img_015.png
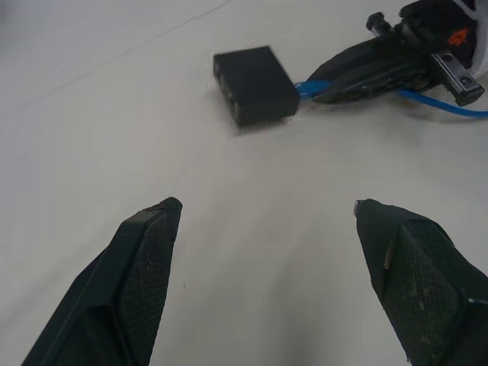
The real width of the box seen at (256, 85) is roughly 0.048 metres.
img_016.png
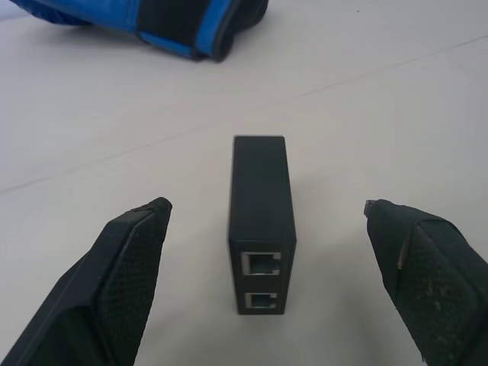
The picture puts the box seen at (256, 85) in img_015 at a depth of 0.203 metres.
